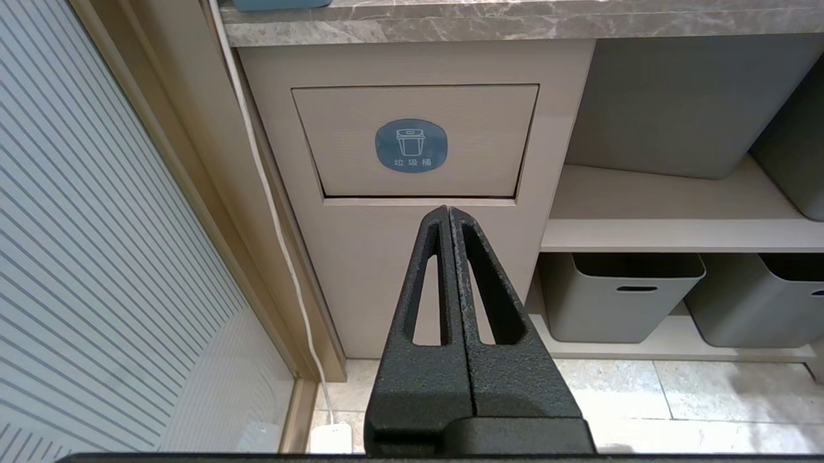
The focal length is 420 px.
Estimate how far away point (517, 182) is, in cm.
62.7
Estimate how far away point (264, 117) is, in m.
0.535
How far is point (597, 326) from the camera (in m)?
0.980
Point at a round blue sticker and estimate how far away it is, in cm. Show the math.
Position in the image: (410, 140)
Opposite edges: (375, 145), (447, 145)
Apparent span = 447 - 375 = 72 px
Real span ≈ 9.8 cm
Depth = focal length × real span / apparent span = 420 × 9.8 / 72 = 57.2 cm
